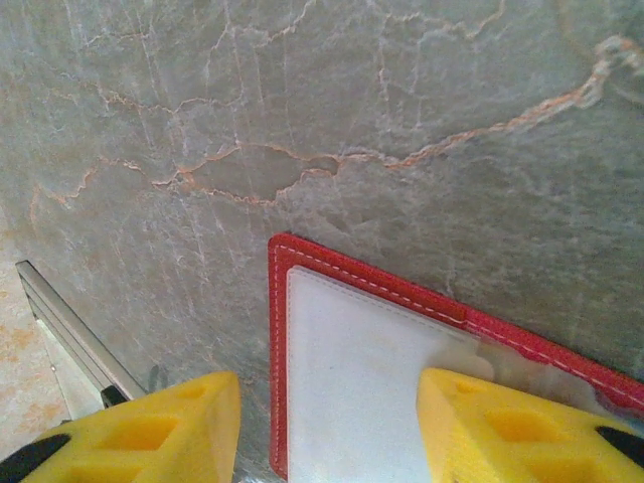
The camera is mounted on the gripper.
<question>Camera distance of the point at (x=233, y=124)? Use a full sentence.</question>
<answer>Seen from the camera, the point at (x=233, y=124) lies at a depth of 11.3 cm.</answer>
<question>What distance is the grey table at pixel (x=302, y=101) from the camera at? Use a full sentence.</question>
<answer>The depth at the grey table at pixel (x=302, y=101) is 9.4 cm.</answer>
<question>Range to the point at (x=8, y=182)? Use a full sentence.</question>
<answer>From the lens, the point at (x=8, y=182) is about 33.0 cm away.</answer>
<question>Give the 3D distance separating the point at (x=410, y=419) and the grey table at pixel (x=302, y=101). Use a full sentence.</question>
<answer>The grey table at pixel (x=302, y=101) lies at a distance from the point at (x=410, y=419) of about 8.8 cm.</answer>
